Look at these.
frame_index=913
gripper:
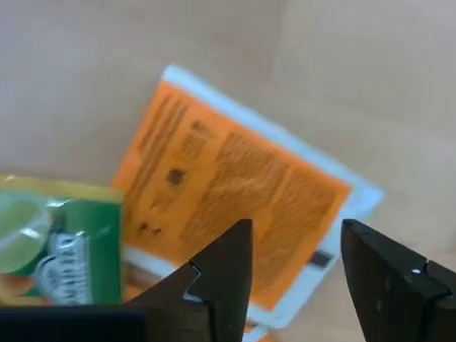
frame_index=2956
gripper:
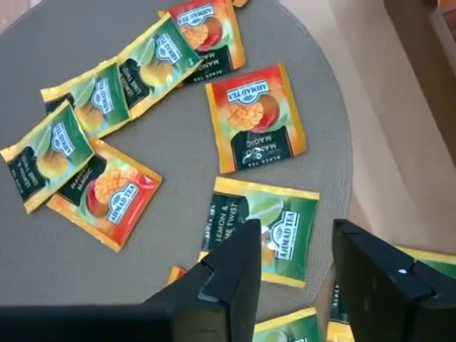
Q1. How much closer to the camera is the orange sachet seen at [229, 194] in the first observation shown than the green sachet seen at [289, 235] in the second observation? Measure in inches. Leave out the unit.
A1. 4.3

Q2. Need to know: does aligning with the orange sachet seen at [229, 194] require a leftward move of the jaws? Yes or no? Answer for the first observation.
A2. yes

